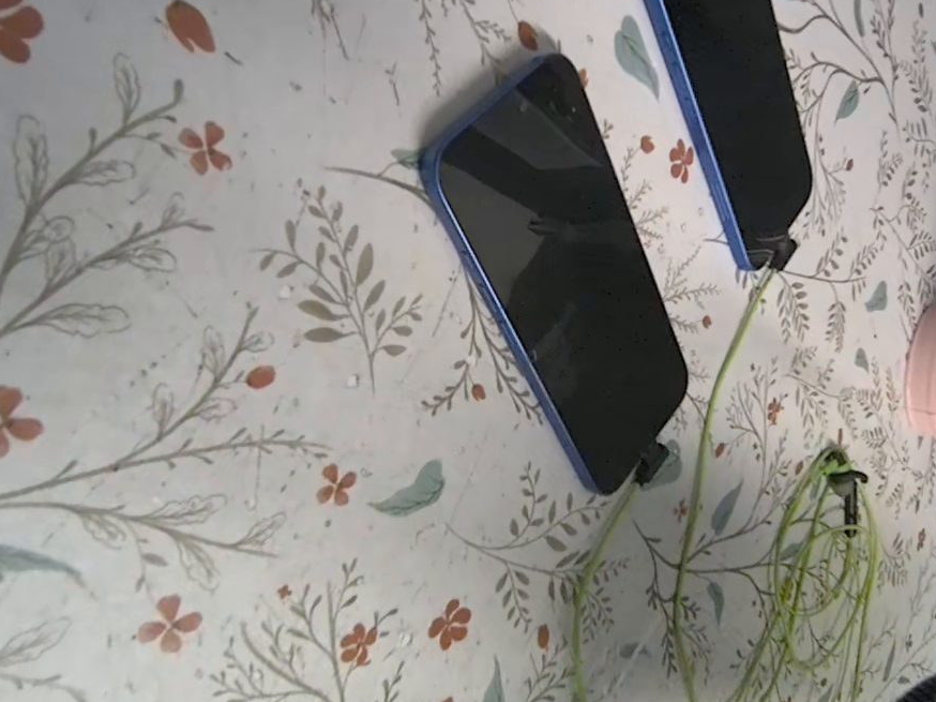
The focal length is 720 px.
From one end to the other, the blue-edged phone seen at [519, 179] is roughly 6 inches.
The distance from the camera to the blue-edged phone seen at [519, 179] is 9 inches.
